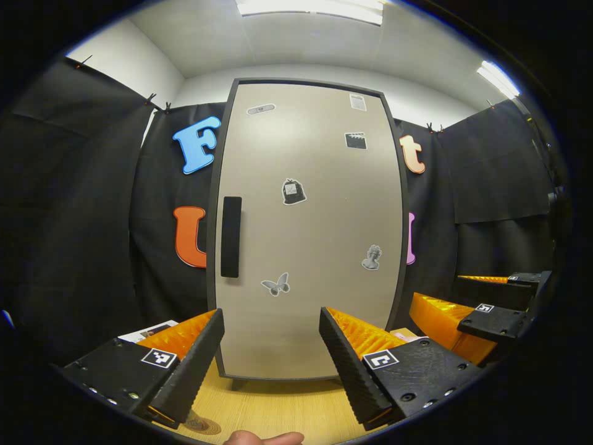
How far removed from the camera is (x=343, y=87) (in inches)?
14.16

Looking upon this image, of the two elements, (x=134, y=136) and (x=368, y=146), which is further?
(x=134, y=136)

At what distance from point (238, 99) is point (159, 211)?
0.66 metres

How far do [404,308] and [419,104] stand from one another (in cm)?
166.2

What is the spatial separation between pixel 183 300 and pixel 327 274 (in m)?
0.71

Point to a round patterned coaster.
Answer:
(201,425)

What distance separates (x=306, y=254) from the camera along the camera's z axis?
31.3 cm

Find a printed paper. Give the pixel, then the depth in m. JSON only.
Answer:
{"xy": [151, 330], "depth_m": 0.408}

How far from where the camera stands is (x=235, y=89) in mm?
325

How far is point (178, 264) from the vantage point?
0.70 metres

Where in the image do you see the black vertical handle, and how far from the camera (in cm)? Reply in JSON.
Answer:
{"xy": [231, 237], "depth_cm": 29.0}

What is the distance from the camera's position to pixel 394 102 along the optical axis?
1.04m

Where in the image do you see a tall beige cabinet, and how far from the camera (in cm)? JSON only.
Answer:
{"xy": [311, 228], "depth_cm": 31.7}

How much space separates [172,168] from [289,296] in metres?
0.82

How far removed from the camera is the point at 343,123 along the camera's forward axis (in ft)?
1.13

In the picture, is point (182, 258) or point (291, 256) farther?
point (182, 258)

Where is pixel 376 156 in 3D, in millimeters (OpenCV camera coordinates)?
(159, -147, 346)

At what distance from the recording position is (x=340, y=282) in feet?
1.04

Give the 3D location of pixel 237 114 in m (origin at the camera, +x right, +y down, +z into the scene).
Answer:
(-0.109, -0.240, 0.319)

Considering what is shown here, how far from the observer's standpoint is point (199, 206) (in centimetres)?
74.5

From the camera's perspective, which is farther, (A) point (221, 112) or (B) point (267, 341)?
(A) point (221, 112)
